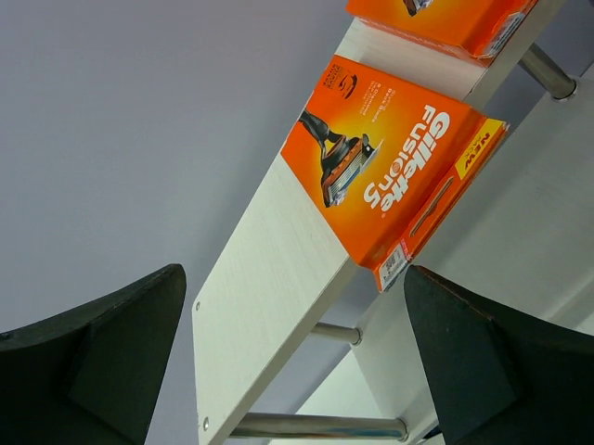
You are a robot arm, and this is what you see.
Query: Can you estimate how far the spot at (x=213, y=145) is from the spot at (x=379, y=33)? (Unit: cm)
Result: roughly 21.8 cm
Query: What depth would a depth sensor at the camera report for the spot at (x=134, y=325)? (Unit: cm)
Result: roughly 10.4 cm
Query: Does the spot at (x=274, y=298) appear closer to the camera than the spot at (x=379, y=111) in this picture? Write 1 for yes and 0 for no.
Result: 0
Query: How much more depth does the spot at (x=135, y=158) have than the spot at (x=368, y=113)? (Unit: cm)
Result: roughly 17.0 cm
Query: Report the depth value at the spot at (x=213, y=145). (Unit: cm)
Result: roughly 42.8 cm
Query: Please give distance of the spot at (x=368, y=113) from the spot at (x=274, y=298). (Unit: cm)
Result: roughly 17.5 cm
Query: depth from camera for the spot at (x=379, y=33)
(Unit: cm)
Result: roughly 30.5 cm
